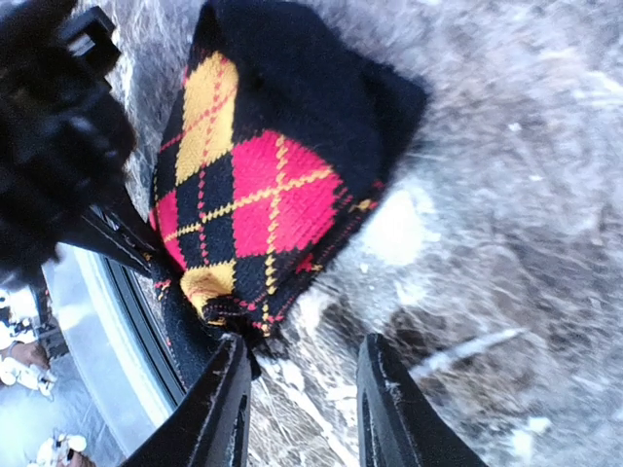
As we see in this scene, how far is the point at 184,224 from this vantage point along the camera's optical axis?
0.121 meters

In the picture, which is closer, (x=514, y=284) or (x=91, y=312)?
(x=514, y=284)

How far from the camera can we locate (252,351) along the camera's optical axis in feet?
0.431

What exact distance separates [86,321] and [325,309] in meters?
0.347

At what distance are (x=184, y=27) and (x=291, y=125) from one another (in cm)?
8.3

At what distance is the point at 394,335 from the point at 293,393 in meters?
0.057

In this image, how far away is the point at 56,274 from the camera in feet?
1.315

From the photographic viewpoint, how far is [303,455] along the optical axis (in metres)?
0.130

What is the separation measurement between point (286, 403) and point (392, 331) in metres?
0.065

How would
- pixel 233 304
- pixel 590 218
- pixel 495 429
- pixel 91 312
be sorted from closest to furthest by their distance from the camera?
pixel 590 218 → pixel 495 429 → pixel 233 304 → pixel 91 312

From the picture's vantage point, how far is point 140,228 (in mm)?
126

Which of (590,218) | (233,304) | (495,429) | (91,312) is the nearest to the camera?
(590,218)

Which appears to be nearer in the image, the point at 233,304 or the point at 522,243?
the point at 522,243

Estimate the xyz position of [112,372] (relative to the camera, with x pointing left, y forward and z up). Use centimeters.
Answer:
(20.5, 30.1, -15.0)

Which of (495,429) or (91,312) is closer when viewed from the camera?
(495,429)

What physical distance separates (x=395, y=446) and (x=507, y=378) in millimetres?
44

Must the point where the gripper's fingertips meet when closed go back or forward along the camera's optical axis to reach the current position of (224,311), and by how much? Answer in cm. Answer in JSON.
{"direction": "forward", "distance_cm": 2.8}

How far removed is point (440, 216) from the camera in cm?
7.5

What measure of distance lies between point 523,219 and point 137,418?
0.380 meters

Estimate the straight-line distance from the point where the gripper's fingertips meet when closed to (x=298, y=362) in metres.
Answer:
0.040

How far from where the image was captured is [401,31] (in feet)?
0.225

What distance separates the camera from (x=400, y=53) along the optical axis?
0.232 feet

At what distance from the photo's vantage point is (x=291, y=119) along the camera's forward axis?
8.2 cm

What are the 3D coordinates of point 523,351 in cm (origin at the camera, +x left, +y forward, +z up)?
(-5.5, 6.7, -2.9)

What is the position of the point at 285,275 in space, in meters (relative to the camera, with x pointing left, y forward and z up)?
(0.005, 0.096, -0.012)

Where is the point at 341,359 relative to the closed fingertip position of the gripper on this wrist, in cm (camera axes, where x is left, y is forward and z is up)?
(-1.2, 2.3, -1.1)

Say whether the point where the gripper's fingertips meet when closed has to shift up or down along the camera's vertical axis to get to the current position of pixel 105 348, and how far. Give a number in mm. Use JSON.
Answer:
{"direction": "down", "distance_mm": 88}
